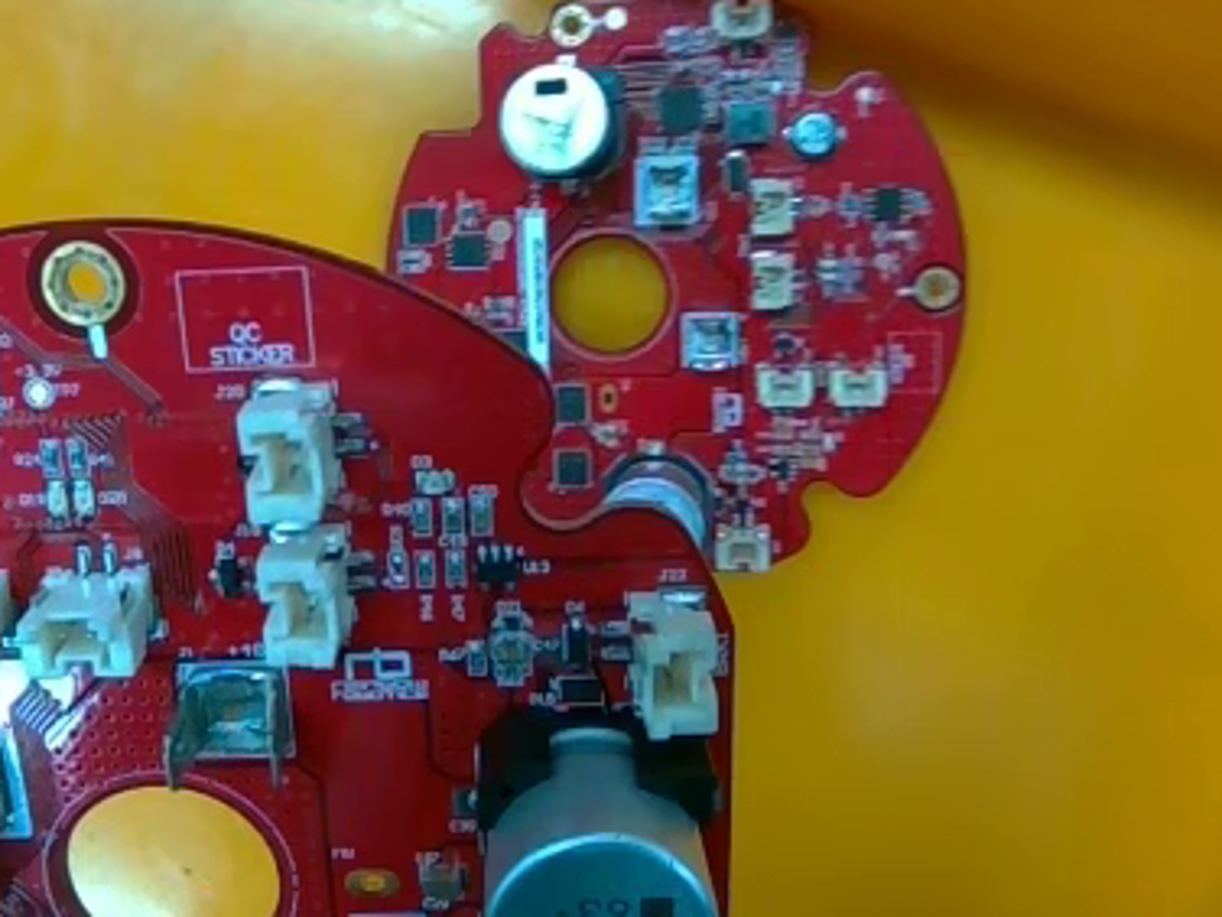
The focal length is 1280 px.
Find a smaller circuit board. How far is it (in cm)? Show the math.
Position in the image: (697, 274)
Edge pixels: (552, 20), (823, 487)
Span in the image = √((823 - 552)² + (487 - 20)²) = 540 px
Real span ≈ 8.5 cm
Depth = focal length · real span / span in the image = 1280 · 8.5 / 540 = 20.1 cm
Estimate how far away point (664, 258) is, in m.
0.20
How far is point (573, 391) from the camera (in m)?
0.21
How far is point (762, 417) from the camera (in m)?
0.20
